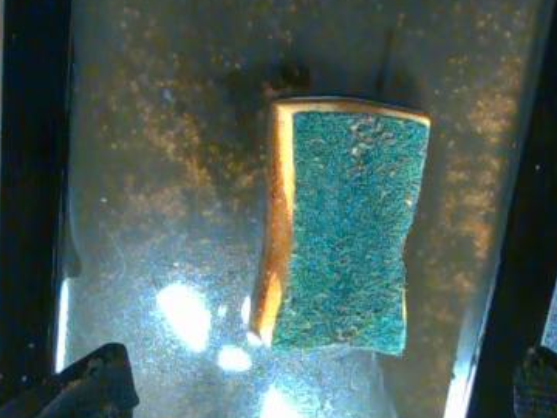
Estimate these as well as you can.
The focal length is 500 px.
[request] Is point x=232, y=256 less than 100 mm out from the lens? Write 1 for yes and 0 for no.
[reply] 0
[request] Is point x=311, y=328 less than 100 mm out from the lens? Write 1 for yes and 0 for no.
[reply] 0
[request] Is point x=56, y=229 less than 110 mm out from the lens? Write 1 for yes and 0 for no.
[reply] 0
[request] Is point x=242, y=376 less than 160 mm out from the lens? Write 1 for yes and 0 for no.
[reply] 0
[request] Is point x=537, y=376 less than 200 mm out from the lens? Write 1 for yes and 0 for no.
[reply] 1
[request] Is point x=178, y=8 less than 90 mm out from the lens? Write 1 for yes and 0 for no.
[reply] 0
